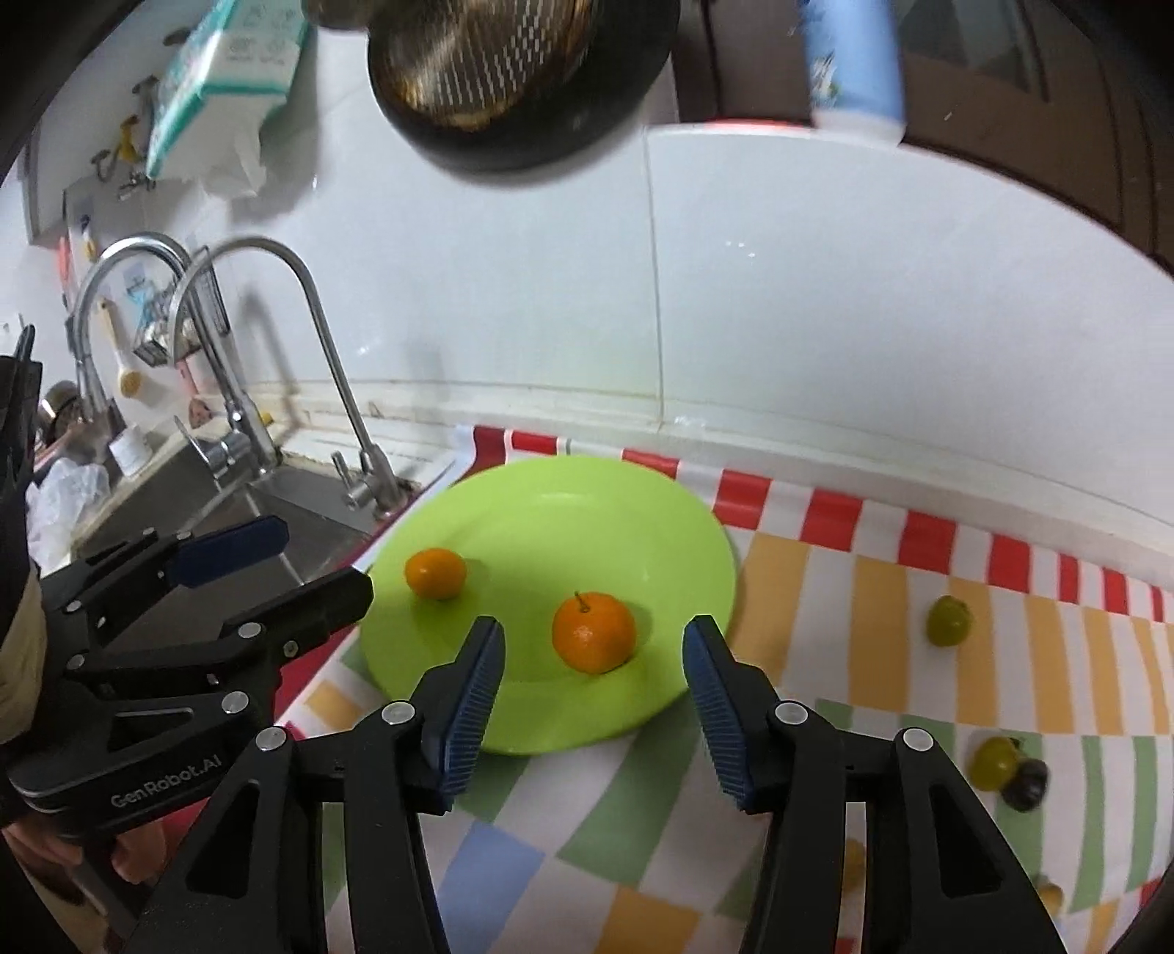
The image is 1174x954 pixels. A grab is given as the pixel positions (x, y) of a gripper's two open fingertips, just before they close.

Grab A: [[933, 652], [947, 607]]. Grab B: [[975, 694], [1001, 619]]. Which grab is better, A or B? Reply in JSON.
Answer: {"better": "A", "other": "misses"}

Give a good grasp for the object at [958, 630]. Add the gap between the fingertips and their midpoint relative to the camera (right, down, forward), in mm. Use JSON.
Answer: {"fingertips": [[896, 605], [990, 649]], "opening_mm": 71, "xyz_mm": [201, 70, 195]}

